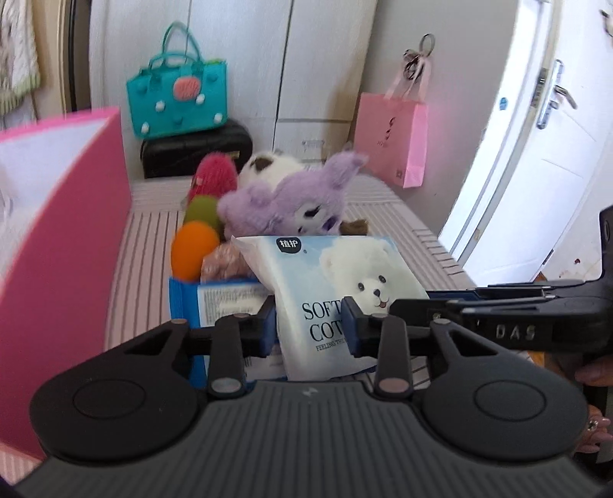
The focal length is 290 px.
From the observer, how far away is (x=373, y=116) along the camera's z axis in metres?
0.899

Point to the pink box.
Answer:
(57, 229)

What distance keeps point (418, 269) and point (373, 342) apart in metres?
0.189

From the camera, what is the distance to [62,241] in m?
0.118

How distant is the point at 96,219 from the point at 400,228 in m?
0.312

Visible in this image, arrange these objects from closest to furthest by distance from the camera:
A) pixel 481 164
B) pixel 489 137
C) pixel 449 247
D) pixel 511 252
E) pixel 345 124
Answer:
pixel 489 137, pixel 481 164, pixel 449 247, pixel 511 252, pixel 345 124

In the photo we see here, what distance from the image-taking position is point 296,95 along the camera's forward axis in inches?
39.66

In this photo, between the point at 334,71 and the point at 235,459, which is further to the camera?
the point at 334,71

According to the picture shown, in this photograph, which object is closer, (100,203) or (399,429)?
(399,429)

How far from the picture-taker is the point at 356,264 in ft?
0.626

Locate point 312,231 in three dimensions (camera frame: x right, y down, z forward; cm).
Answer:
(0.3, -0.4, 21.8)

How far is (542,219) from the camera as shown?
87.0cm

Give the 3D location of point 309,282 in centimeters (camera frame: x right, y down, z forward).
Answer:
(0.0, 2.6, 16.5)

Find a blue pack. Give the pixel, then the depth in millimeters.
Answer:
(215, 302), 169 millimeters

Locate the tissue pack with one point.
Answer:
[337, 290]

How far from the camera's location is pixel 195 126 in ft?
2.530

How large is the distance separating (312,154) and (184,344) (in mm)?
1195

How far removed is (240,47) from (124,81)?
413mm

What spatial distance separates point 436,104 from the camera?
721 mm

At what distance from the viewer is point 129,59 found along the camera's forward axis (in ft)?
2.185
